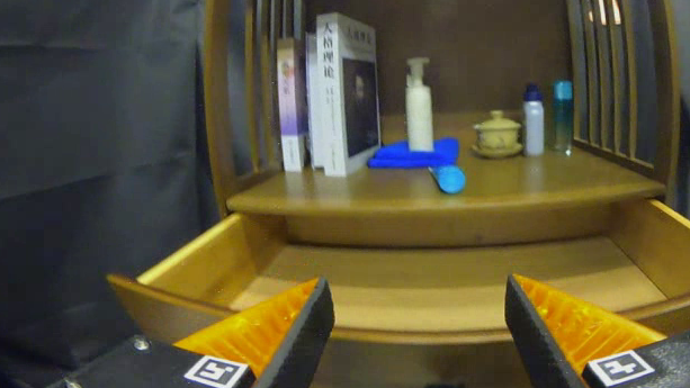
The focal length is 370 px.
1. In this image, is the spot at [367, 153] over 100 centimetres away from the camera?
no
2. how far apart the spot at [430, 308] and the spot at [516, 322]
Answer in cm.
around 27.2 centimetres
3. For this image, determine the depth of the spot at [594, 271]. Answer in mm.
around 366 millimetres
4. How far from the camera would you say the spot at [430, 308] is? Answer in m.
around 0.384 metres
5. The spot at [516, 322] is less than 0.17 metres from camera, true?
yes
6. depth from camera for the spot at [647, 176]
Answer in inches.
around 13.6 inches
